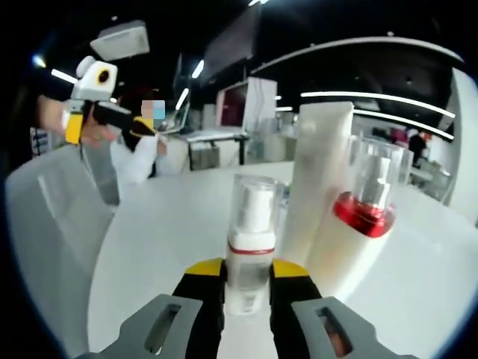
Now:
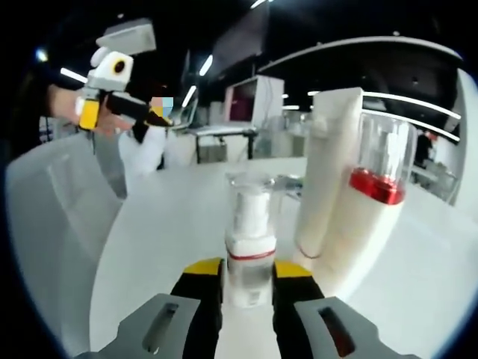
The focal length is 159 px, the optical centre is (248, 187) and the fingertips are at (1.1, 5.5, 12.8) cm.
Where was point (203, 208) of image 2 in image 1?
[197, 215]
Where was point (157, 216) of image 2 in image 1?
[149, 226]
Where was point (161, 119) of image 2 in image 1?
[148, 128]
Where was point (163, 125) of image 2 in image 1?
[151, 134]
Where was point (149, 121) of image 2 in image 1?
[135, 130]
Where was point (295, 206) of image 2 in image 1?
[284, 215]
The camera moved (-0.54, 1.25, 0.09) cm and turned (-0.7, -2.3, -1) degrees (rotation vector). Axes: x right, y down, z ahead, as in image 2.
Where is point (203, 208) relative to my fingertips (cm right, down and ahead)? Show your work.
Match in image 1: (197, 215)
Lens distortion: small
With the camera's turn undone = (197, 215) rotated by (0.7, 2.3, 1) degrees = (204, 212)
Shift in y = 212 - 208 = 4 px, too small to triangulate
Estimated depth: about 28.4 cm
Right of the camera: about -8.3 cm
Down from the camera: about 3.9 cm
Offset = (right, down, depth) - fingertips = (-8.3, 3.9, 28.4) - (1.1, 5.5, 12.8) = (-9.4, -1.6, 15.6) cm
Between the fingers? no
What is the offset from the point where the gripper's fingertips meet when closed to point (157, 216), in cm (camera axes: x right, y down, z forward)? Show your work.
Match in image 1: (149, 226)
Lens distortion: too large to triangulate
Estimated depth: about 24.5 cm
Right of the camera: about -16.2 cm
Down from the camera: about 5.2 cm
Offset = (right, down, depth) - fingertips = (-16.2, 5.2, 24.5) - (1.1, 5.5, 12.8) = (-17.3, -0.3, 11.7) cm
Between the fingers? no
